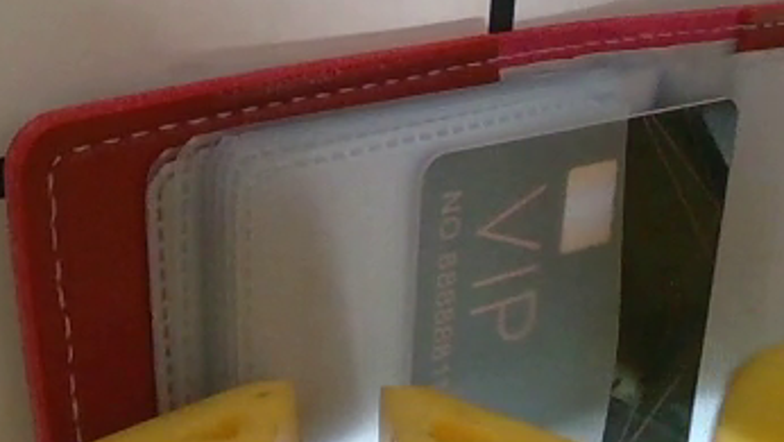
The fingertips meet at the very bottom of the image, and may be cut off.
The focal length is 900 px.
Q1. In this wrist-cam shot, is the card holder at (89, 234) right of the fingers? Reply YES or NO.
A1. NO

